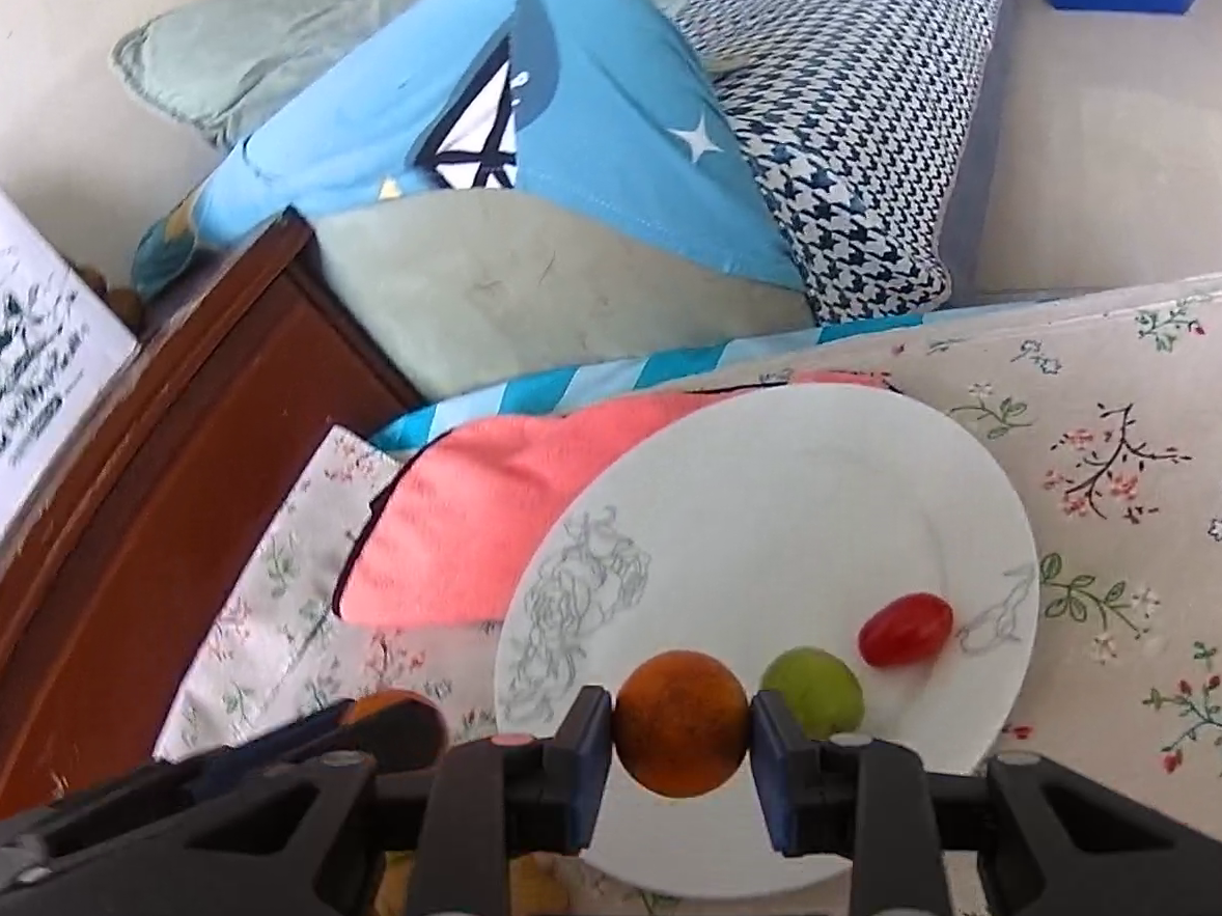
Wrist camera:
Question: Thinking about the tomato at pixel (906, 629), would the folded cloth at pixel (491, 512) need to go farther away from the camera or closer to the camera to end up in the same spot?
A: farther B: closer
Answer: B

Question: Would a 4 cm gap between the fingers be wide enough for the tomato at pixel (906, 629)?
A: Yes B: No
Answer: A

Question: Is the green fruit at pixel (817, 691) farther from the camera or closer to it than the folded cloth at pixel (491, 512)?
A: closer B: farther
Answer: A

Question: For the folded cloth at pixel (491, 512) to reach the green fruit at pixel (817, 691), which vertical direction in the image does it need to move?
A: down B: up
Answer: A

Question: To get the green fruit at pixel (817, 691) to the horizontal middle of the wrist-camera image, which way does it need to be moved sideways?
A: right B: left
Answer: B

